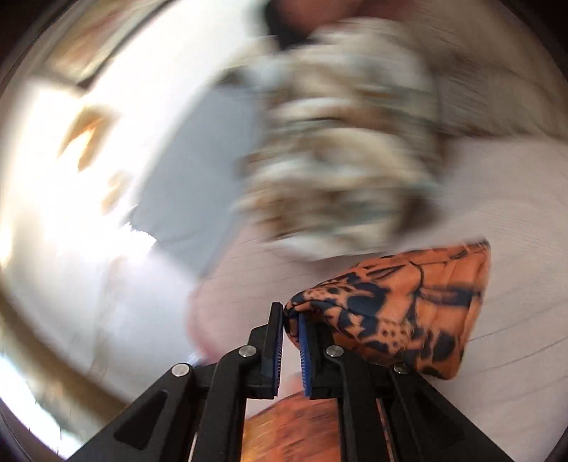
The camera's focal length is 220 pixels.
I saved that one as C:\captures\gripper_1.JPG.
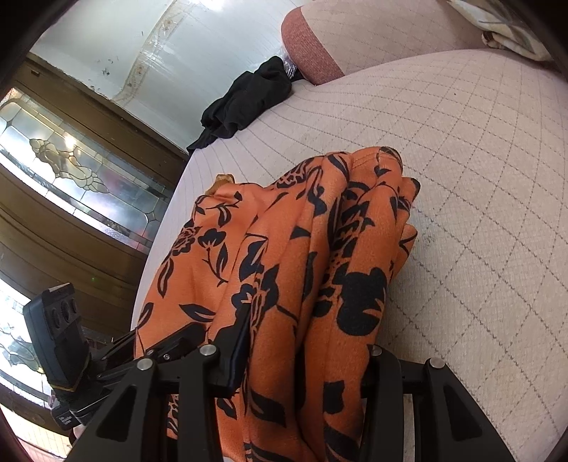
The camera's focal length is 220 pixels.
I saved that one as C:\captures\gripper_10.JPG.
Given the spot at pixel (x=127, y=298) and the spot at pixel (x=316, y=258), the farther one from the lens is the spot at pixel (x=127, y=298).
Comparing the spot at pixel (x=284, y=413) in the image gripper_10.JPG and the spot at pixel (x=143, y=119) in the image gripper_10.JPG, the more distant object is the spot at pixel (x=143, y=119) in the image gripper_10.JPG.
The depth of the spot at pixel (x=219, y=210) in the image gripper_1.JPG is 554mm.
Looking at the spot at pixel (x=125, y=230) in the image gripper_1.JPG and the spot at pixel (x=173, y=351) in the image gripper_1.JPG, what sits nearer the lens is the spot at pixel (x=125, y=230) in the image gripper_1.JPG.
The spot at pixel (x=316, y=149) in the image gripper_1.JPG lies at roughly 248mm from the camera.
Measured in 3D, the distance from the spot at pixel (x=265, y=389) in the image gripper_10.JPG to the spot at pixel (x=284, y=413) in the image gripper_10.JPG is 14mm.
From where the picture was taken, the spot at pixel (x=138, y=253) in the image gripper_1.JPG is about 667mm away.
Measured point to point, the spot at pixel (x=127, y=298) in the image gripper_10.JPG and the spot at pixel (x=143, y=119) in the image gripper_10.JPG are 920mm apart.
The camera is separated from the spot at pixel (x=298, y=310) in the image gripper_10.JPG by 80mm.
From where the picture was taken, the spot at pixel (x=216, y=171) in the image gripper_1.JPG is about 539mm away.
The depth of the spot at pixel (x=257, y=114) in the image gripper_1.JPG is 532mm.
